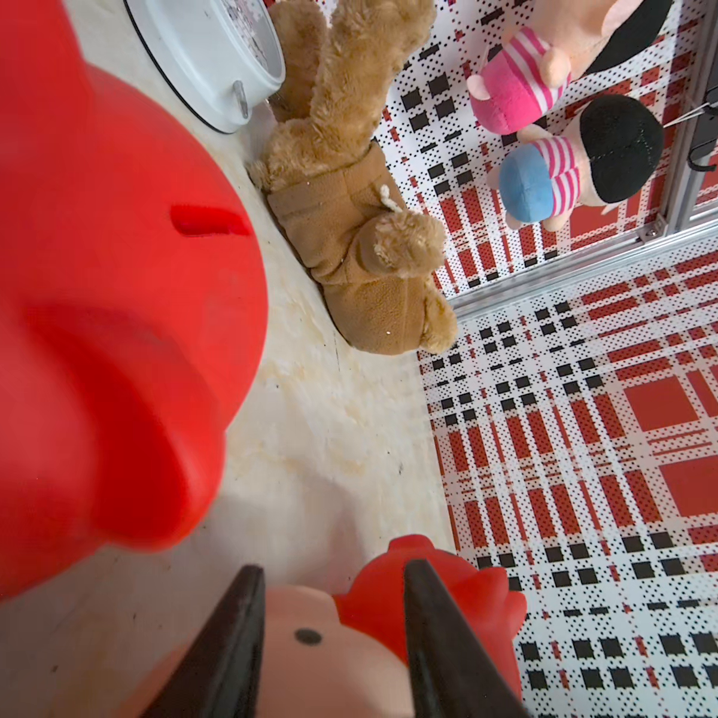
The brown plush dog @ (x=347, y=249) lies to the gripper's right.
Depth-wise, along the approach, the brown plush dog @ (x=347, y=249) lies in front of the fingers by 28 centimetres.
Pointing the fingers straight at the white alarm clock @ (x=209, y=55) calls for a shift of 8 centimetres left and 13 centimetres up.
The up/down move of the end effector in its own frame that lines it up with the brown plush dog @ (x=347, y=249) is 1 centimetre up.
